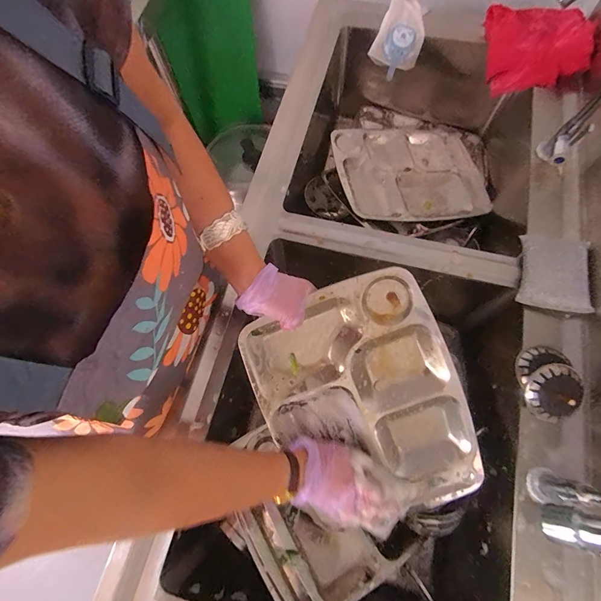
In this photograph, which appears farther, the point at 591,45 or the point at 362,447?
the point at 591,45

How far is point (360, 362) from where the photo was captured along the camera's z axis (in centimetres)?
44.4

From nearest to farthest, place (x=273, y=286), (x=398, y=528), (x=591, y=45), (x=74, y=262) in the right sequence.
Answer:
(x=74, y=262) → (x=273, y=286) → (x=398, y=528) → (x=591, y=45)

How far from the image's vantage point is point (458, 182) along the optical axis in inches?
29.20

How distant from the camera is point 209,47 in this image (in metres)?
0.963

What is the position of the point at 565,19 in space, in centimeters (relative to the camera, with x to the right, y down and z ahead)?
(51.2, -54.4, 65.1)

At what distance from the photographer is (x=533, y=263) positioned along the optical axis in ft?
1.695

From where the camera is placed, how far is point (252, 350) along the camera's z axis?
44.2 cm

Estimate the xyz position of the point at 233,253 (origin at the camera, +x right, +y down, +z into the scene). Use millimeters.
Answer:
(-76, -53, 378)

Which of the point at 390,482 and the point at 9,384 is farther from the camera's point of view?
the point at 390,482

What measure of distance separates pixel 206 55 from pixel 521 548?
1.279 meters

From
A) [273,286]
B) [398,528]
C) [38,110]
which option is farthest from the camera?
[398,528]

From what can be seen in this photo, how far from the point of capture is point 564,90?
2.102ft

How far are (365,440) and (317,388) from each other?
0.339 ft

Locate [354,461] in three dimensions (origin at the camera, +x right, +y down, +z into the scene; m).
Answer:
(0.071, 0.212, 0.442)

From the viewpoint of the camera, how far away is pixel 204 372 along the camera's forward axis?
489 mm

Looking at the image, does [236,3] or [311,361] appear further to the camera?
[236,3]

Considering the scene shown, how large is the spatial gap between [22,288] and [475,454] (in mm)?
509

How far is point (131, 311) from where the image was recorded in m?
0.218

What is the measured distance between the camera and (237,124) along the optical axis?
3.599ft

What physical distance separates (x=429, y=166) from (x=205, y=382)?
26.09 inches

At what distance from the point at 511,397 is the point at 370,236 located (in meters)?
0.335

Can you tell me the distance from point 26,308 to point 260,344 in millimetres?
291
